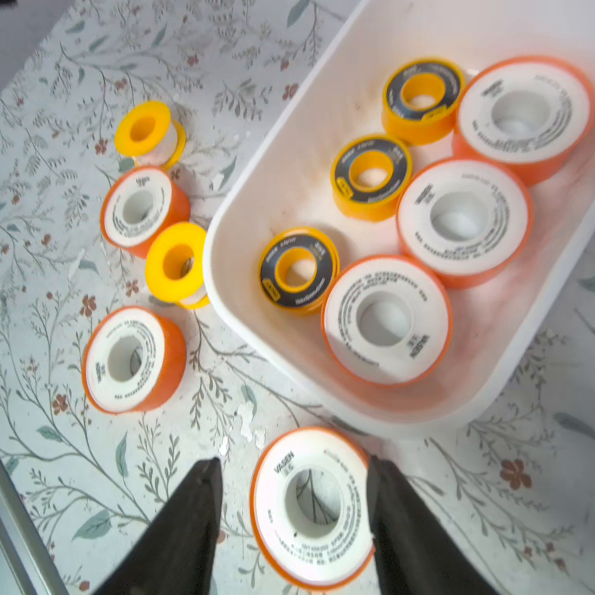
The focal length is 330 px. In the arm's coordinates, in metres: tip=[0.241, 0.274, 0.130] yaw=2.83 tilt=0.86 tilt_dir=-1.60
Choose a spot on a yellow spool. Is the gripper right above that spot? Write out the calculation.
Yellow spool: at (175, 253)
Spot straight below the gripper: (347, 454)
Offset right in the picture: about -0.125 m
Offset up in the picture: about 0.128 m
Picture right, in the arm's axes = (cos(yaw), sin(yaw)) = (cos(2.83), sin(2.83)) = (-0.952, 0.307)
Picture up, in the arm's axes = (-sin(yaw), cos(yaw)) = (-0.307, -0.952)
Move = offset right * picture right + offset up * picture up = -0.125 * (-0.952, 0.307) + 0.128 * (-0.307, -0.952) = (0.080, -0.160) m
Target = tip + move = (0.241, 0.274) + (0.080, -0.160) = (0.321, 0.114) m
Distance to move = sqrt(0.080^2 + (-0.160)^2) = 0.179 m
Lined up (within 0.02 m)? 0.179 >= 0.02, so no
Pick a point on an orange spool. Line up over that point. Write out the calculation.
Orange spool: at (146, 203)
Spot straight below the gripper: (347, 454)
Offset right in the picture: about -0.164 m
Offset up in the picture: about 0.177 m
Picture right, in the arm's axes = (cos(yaw), sin(yaw)) = (cos(2.83), sin(2.83)) = (-0.952, 0.307)
Picture up, in the arm's axes = (-sin(yaw), cos(yaw)) = (-0.307, -0.952)
Move = offset right * picture right + offset up * picture up = -0.164 * (-0.952, 0.307) + 0.177 * (-0.307, -0.952) = (0.102, -0.219) m
Target = tip + move = (0.241, 0.274) + (0.102, -0.219) = (0.343, 0.055) m
Distance to move = sqrt(0.102^2 + (-0.219)^2) = 0.242 m
Lined up before moving (within 0.02 m)? 0.242 >= 0.02, so no
